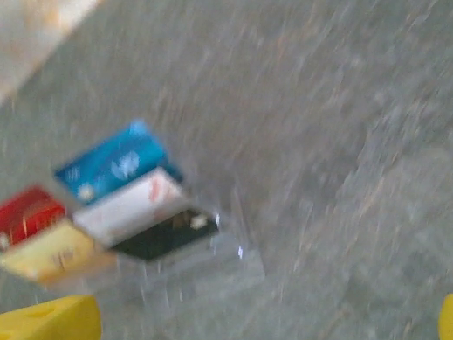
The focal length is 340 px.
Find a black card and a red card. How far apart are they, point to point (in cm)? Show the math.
Black card: at (190, 225), depth ≈ 25.6 cm
Red card: at (28, 213), depth ≈ 26.4 cm
Difference across the image ≈ 13.0 cm
Depth difference = 26.4 − 25.6 = 0.8 cm
Straight-line distance = √(difference across the image² + depth difference²) = √(13.0² + 0.8²) = 13.0 cm
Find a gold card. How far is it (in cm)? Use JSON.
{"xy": [60, 253], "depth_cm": 27.2}
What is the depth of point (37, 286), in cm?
38.4
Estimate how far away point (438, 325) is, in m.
0.22
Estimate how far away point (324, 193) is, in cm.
27.5
